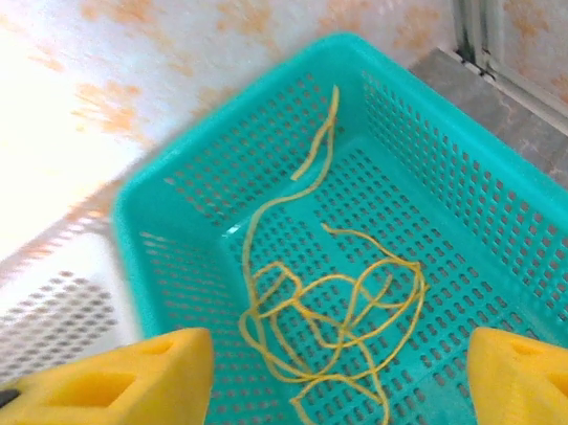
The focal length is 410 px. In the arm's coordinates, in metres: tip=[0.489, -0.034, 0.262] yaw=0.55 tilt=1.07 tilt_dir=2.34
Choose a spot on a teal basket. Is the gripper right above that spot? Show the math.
Teal basket: at (518, 259)
Where the gripper would land: (466, 419)
Error right in the image ≈ 0.055 m
Error up in the image ≈ 0.096 m
Image right, in the arm's axes = (cos(yaw), sin(yaw)) = (cos(0.55), sin(0.55)) = (0.853, 0.523)
Image up, in the arm's axes = (-sin(yaw), cos(yaw)) = (-0.523, 0.853)
Move = error right × image right + error up × image up = 0.055 × (0.853, 0.523) + 0.096 × (-0.523, 0.853) = (-0.003, 0.111) m
Goal = tip + move = (0.489, -0.034) + (-0.003, 0.111) = (0.486, 0.077) m
Distance to move = √((-0.003)² + 0.111²) = 0.111 m
Lined up (within 0.02 m)? 0.111 ≥ 0.02, so no
